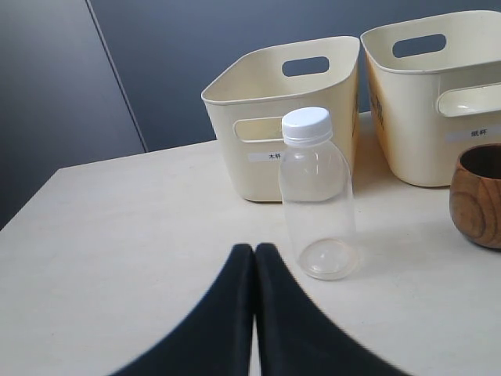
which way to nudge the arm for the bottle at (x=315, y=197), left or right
Should be right.
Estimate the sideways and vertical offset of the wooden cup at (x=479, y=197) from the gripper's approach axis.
It's 19.5 cm to the right and 6.6 cm down in the gripper's frame.
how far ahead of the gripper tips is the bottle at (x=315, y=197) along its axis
Around 19.8 cm to go.
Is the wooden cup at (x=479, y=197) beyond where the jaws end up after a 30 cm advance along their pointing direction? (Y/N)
N.
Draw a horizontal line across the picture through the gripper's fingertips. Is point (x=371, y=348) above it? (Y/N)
N.
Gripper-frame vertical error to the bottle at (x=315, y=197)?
For the arm to point straight at the bottle at (x=315, y=197), its up/down shift in gripper coordinates is 6.4 cm down.
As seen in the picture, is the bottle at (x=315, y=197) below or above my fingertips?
The bottle at (x=315, y=197) appears above the fingertips in the picture.
